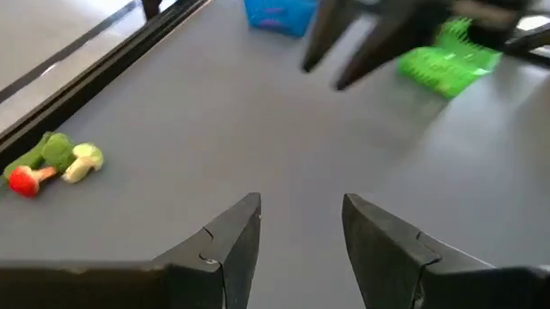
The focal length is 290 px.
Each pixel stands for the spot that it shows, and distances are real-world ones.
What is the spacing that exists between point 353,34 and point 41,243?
46.9cm

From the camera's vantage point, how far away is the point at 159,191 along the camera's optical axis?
276mm

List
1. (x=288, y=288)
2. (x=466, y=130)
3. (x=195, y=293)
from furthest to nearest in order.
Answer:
(x=466, y=130) → (x=288, y=288) → (x=195, y=293)

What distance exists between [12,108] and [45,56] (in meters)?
0.387

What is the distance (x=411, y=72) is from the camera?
39.9 cm

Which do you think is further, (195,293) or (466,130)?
(466,130)

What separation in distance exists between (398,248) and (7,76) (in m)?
2.111

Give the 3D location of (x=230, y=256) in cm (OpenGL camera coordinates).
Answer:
(-1.0, -2.4, -6.7)

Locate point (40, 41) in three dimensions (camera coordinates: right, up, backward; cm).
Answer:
(-139.2, 67.2, -171.0)

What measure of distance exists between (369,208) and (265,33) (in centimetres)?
40.4

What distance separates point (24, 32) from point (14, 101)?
0.571 meters

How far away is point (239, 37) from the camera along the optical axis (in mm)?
427

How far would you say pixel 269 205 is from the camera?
27.7 centimetres

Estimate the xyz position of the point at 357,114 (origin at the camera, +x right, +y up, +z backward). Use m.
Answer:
(0.101, 0.049, -0.357)

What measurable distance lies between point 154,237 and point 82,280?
238 mm

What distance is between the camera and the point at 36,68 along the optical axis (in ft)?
5.242

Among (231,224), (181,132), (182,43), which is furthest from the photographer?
(182,43)

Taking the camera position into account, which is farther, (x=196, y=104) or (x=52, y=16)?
(x=52, y=16)

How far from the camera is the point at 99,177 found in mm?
280

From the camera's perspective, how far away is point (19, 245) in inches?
9.38

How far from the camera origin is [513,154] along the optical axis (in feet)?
1.114

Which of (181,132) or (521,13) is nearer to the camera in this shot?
(521,13)

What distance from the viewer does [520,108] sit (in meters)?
0.388
